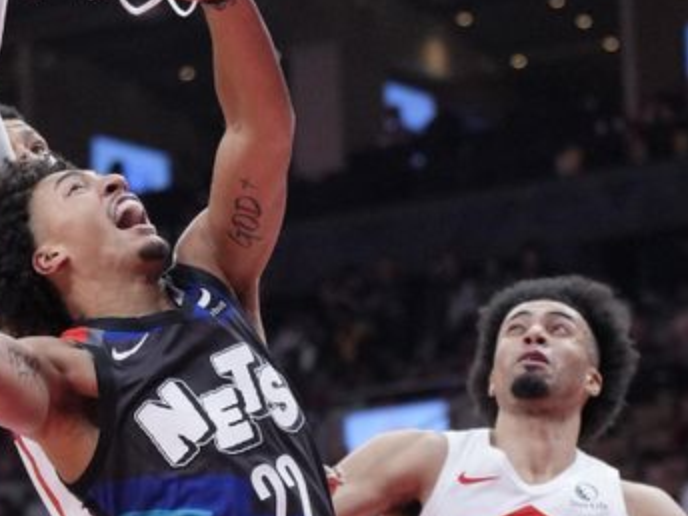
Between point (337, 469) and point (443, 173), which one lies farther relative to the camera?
point (443, 173)

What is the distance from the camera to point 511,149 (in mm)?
19702

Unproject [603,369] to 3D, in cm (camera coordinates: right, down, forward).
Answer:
(61, 26, 574)

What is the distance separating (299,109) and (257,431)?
61.3ft

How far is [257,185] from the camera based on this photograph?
13.9 ft

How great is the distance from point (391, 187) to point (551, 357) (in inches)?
577

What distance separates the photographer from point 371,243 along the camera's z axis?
19820 millimetres

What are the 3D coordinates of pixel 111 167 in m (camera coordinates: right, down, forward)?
(-2.32, -0.91, 23.89)

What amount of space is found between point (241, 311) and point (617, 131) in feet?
50.7

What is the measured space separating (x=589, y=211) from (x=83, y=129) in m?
7.11

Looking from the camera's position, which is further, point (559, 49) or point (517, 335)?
point (559, 49)

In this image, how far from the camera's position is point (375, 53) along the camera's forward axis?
22.7 meters

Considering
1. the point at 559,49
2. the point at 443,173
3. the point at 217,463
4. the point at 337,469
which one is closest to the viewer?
the point at 217,463

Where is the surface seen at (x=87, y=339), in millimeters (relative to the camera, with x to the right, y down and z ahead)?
(-424, 134, 3950)

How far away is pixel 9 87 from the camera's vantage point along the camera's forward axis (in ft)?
80.5

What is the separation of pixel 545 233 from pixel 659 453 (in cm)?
378

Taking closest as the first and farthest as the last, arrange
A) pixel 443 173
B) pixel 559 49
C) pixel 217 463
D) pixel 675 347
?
pixel 217 463 < pixel 675 347 < pixel 443 173 < pixel 559 49

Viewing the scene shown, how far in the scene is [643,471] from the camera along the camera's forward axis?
15.1 m

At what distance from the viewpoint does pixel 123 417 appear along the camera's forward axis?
3877mm

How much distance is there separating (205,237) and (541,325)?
4.53ft

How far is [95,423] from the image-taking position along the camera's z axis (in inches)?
153

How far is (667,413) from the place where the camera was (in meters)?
16.2

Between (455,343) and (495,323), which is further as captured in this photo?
(455,343)
